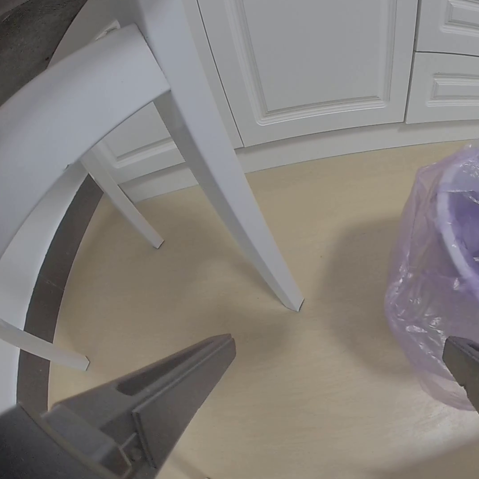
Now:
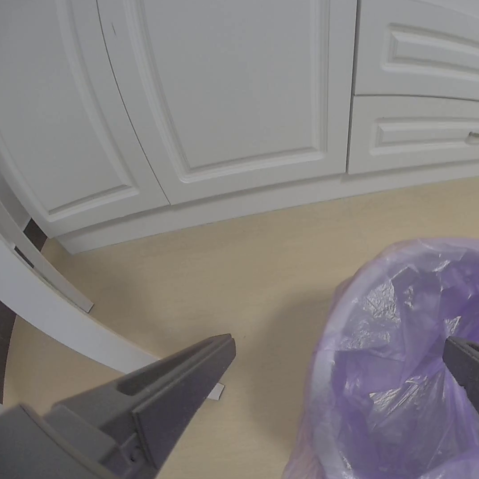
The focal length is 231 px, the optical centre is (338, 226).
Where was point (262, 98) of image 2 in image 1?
[338, 50]
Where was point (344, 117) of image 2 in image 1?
[406, 71]
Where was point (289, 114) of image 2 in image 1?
[359, 65]
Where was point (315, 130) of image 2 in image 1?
[380, 80]
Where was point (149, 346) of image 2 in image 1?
[221, 271]
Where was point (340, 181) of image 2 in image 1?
[397, 130]
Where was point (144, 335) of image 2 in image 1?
[220, 261]
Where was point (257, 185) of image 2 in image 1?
[325, 129]
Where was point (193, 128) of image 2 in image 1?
[275, 74]
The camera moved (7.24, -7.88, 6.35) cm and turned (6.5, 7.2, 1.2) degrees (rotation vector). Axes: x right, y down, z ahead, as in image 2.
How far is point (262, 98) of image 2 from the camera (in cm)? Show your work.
Match in image 1: (338, 50)
Lens distortion: too large to triangulate
Depth ≈ 35.6 cm
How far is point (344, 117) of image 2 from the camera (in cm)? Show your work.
Match in image 1: (406, 71)
Lens distortion: too large to triangulate
Depth ≈ 42.9 cm
